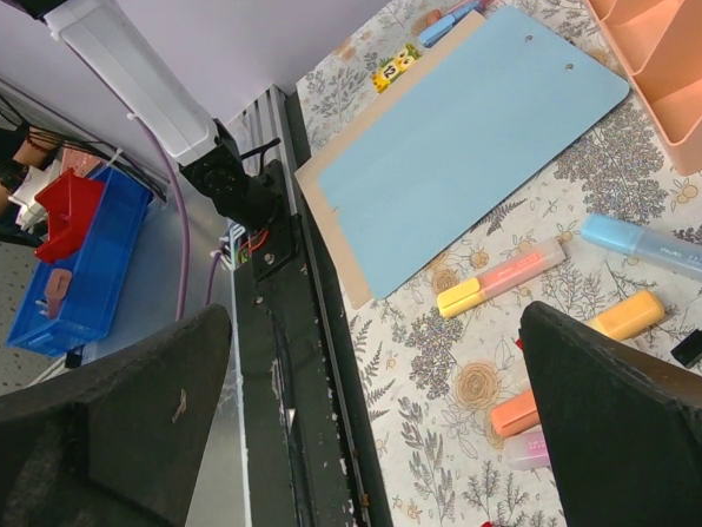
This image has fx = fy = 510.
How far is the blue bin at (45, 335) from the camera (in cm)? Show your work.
Physical size ≈ 34.7 cm
Edge pixels: (49, 355), (122, 173)
Apparent size = √((122 - 49)² + (355 - 173)²) = 196 px
Depth = focal length · physical size / apparent size = 510 · 34.7 / 196 = 90.3 cm
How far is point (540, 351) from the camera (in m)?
0.13
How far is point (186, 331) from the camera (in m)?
0.12
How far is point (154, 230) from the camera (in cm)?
92.1
